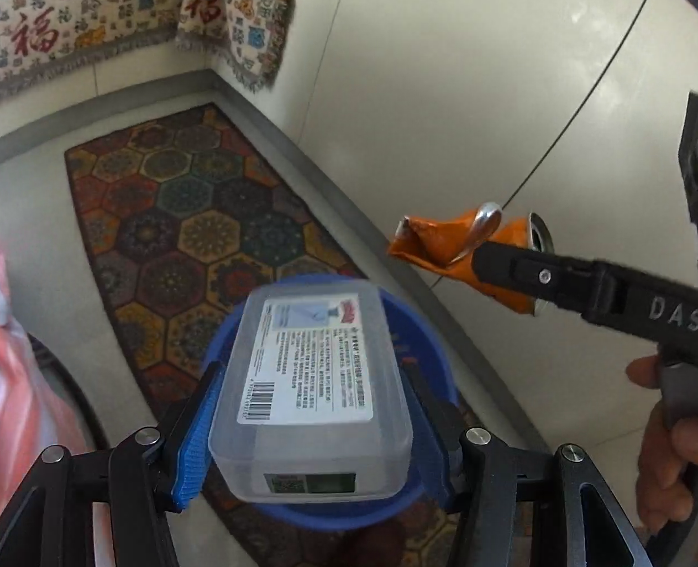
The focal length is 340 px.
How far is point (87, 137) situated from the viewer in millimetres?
659

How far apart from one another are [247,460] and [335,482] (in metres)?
0.027

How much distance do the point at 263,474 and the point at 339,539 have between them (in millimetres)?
472

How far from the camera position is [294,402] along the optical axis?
0.327 feet

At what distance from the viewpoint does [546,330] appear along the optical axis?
398 mm

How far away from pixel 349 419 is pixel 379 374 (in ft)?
0.064

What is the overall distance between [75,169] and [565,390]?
1063 millimetres

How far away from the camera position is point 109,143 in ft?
2.206

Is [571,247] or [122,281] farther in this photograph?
[122,281]

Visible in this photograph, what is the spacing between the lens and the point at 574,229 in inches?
12.76

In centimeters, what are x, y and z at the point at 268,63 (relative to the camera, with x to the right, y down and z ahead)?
(-15.0, -44.7, 58.3)

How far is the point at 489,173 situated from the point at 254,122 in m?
0.665

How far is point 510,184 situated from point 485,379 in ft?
1.020

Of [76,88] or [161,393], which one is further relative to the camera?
[76,88]

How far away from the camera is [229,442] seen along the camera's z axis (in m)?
0.088

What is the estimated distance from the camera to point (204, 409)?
0.093m

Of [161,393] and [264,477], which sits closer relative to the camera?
[264,477]

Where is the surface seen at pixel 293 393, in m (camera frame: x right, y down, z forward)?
(-0.017, 0.034, 0.102)

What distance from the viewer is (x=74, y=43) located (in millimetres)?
451

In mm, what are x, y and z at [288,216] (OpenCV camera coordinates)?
(-127, -141, 713)

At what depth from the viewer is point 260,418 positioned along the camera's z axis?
94 millimetres

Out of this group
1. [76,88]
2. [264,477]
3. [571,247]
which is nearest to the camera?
[264,477]

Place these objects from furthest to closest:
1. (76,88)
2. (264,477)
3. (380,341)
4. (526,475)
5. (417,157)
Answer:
(76,88), (417,157), (380,341), (264,477), (526,475)
